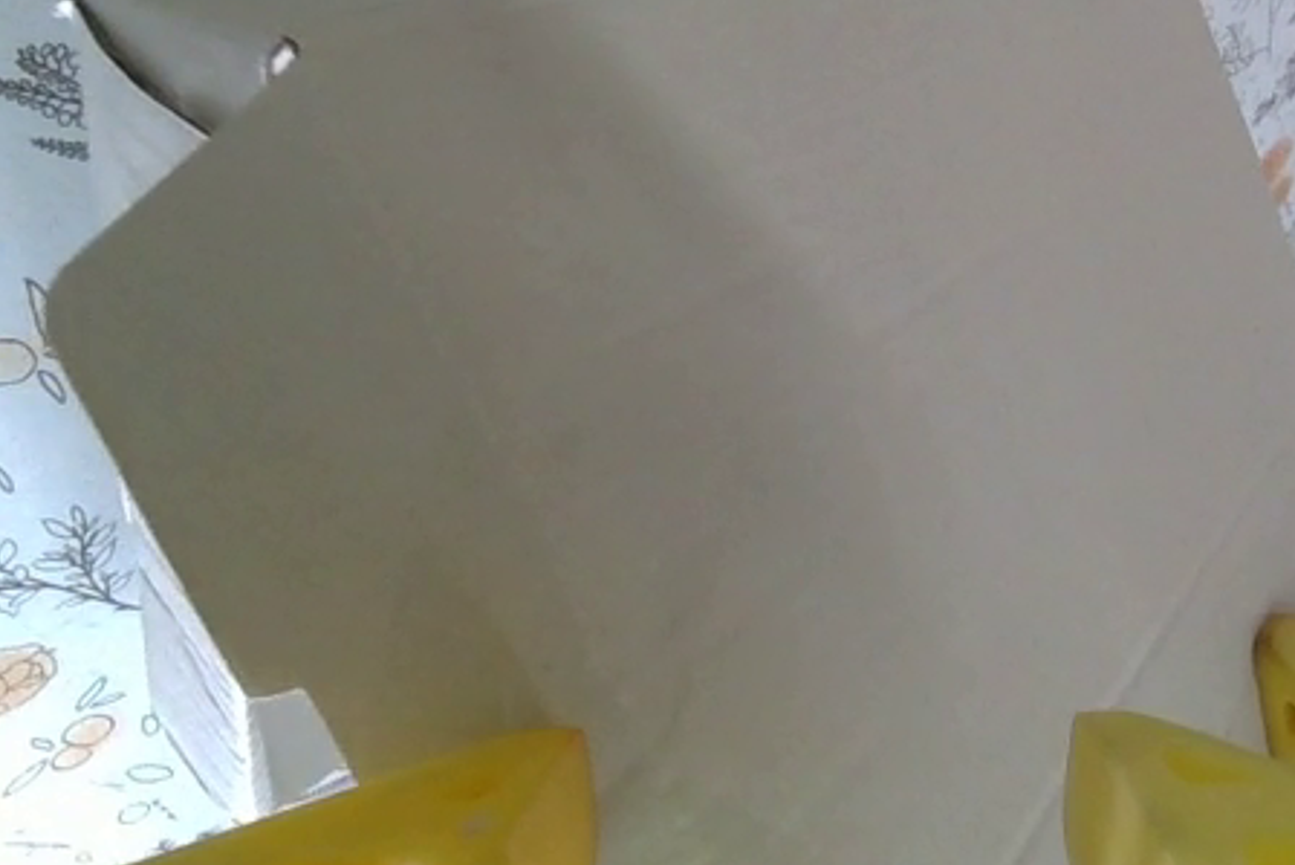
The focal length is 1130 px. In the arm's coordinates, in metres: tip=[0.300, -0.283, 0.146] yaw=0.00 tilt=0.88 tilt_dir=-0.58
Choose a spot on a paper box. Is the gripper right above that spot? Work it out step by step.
Paper box: pixel (735, 337)
Spot straight below the gripper: (683, 632)
Offset right in the picture ≈ 0.023 m
Offset up in the picture ≈ 0.007 m
Picture right, in the arm's axes = (cos(yaw), sin(yaw)) = (cos(0.00), sin(0.00)) = (1.000, 0.000)
Picture up, in the arm's axes = (-sin(yaw), cos(yaw)) = (0.000, 1.000)
Move = offset right × picture right + offset up × picture up = 0.023 × (1.000, 0.000) + 0.007 × (0.000, 1.000) = (0.023, 0.007) m
New position = tip + move = (0.300, -0.283) + (0.023, 0.007) = (0.323, -0.276) m
Distance to move = √(0.023² + 0.007²) = 0.024 m
Lined up (within 0.02 m)? 0.024 ≥ 0.02, so no
